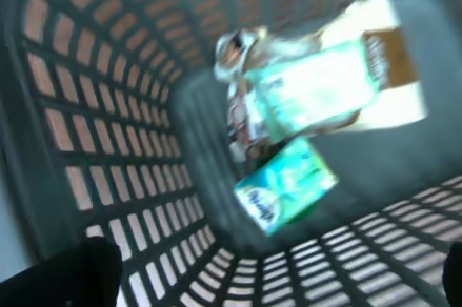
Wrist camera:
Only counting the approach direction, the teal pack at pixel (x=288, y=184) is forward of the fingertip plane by 17 centimeters.
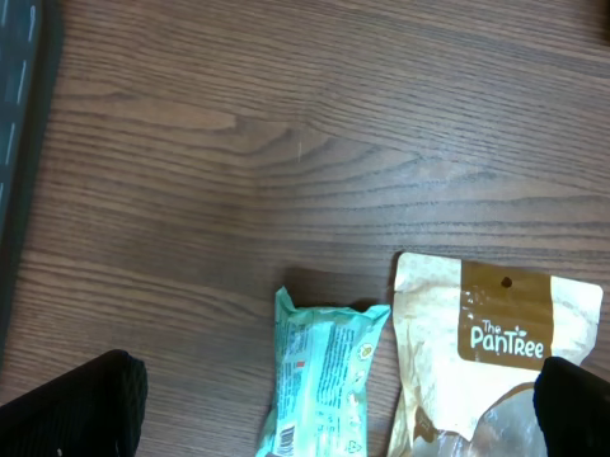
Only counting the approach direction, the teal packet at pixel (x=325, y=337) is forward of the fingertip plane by 14 centimeters.
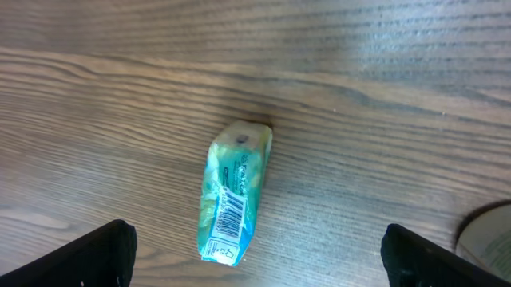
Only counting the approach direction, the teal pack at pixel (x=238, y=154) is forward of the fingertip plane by 4 centimeters.
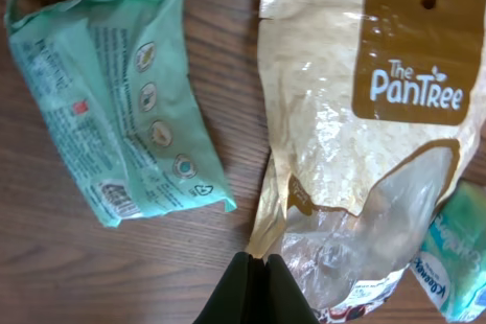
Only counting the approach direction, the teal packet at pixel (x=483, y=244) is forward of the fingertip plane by 7 centimeters.
